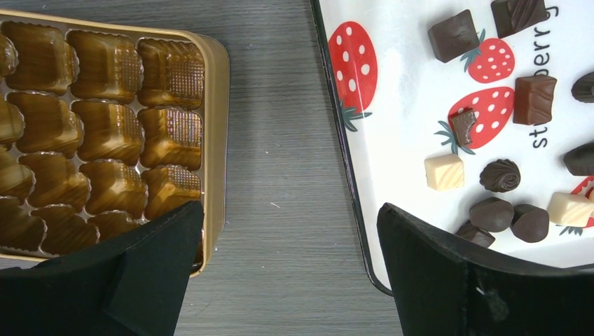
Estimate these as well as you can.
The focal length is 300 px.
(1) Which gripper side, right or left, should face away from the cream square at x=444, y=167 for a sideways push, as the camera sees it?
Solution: Left.
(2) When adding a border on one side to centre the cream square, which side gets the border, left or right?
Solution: Right.
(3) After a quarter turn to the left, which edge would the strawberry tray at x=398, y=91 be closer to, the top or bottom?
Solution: Top.
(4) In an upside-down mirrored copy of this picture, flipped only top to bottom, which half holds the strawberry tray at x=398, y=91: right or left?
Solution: Right.
